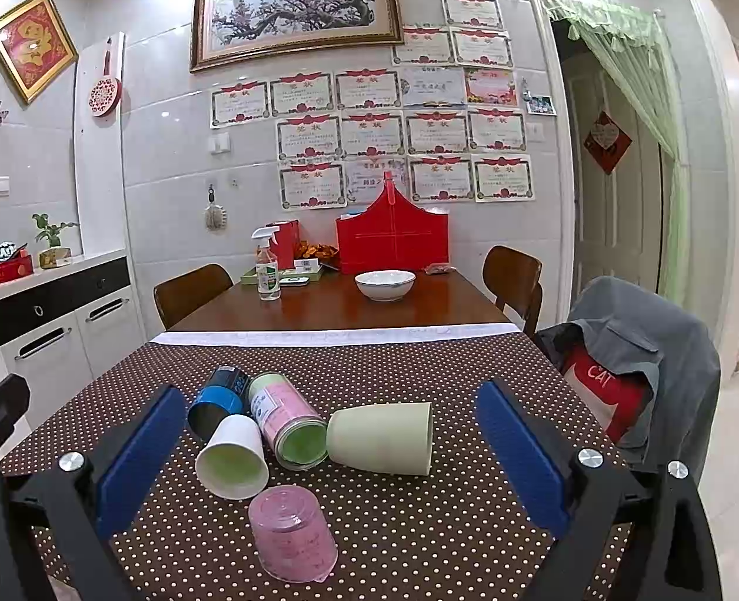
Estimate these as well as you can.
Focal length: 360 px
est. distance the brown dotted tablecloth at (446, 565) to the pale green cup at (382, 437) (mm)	146
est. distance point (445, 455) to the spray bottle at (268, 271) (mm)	800
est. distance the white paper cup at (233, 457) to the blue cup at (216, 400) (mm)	91
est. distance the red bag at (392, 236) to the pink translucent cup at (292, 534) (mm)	1180
